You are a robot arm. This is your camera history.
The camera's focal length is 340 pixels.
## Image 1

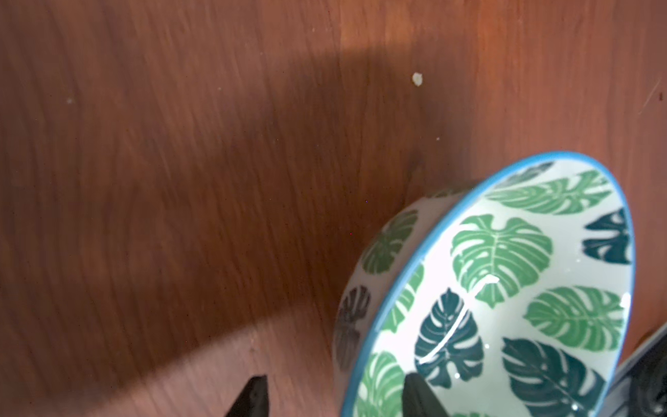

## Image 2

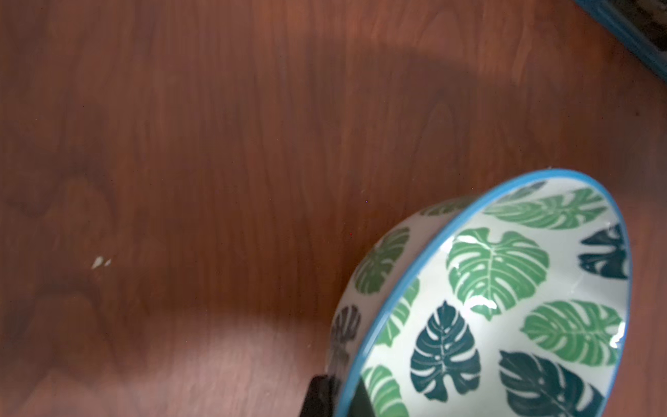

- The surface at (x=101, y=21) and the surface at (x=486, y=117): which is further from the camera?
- The surface at (x=486, y=117)
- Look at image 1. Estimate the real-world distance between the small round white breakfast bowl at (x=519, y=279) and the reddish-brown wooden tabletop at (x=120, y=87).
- 15.1 centimetres
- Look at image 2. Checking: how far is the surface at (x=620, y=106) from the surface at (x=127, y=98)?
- 24.5 centimetres
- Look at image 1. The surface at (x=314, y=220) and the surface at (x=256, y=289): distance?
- 2.8 centimetres
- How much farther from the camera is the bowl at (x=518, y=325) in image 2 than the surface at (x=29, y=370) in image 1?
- 5.6 centimetres
